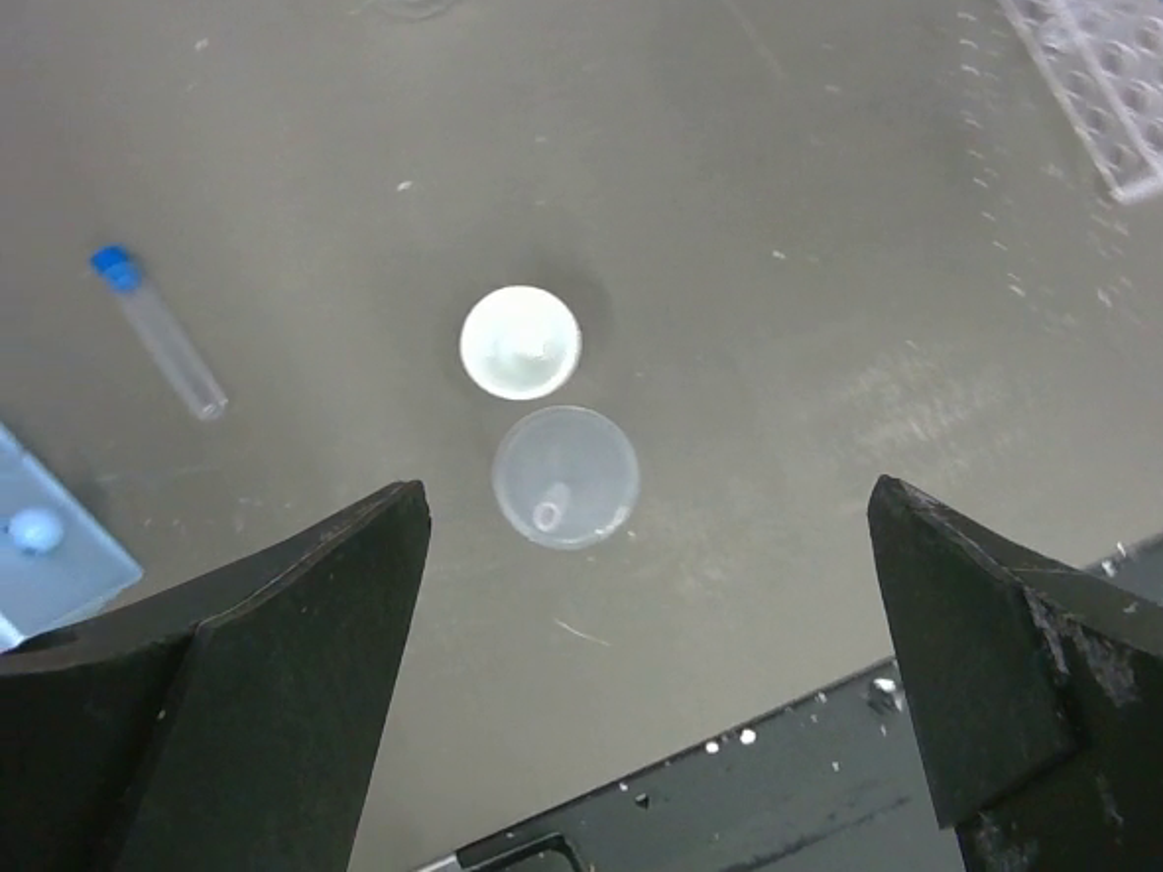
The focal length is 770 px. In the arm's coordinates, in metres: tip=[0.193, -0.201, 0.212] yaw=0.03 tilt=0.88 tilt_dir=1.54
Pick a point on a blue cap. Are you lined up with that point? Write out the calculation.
Blue cap: at (115, 266)
Going straight down, the gripper lands at: (622, 448)
Gap right in the image ≈ -0.221 m
Gap up in the image ≈ 0.082 m
Image right, in the arm's axes = (cos(yaw), sin(yaw)) = (cos(0.03), sin(0.03)) = (1.000, 0.030)
Image up, in the arm's axes = (-sin(yaw), cos(yaw)) = (-0.030, 1.000)
Move = gap right · image right + gap up · image up = -0.221 · (1.000, 0.030) + 0.082 · (-0.030, 1.000) = (-0.223, 0.075) m
New position = tip + move = (0.193, -0.201) + (-0.223, 0.075) = (-0.030, -0.126) m
Distance to move = √((-0.223)² + 0.075²) = 0.235 m
Lined up (within 0.02 m)? 0.235 ≥ 0.02, so no
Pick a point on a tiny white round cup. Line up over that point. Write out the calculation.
Tiny white round cup: at (522, 335)
Going straight down, the gripper lands at: (622, 448)
Gap right in the image ≈ -0.041 m
Gap up in the image ≈ 0.048 m
Image right, in the arm's axes = (cos(yaw), sin(yaw)) = (cos(0.03), sin(0.03)) = (1.000, 0.030)
Image up, in the arm's axes = (-sin(yaw), cos(yaw)) = (-0.030, 1.000)
Move = gap right · image right + gap up · image up = -0.041 · (1.000, 0.030) + 0.048 · (-0.030, 1.000) = (-0.042, 0.047) m
New position = tip + move = (0.193, -0.201) + (-0.042, 0.047) = (0.151, -0.154) m
Distance to move = √((-0.042)² + 0.047²) = 0.063 m
Already lined up (within 0.02 m)? 0.063 ≥ 0.02, so no
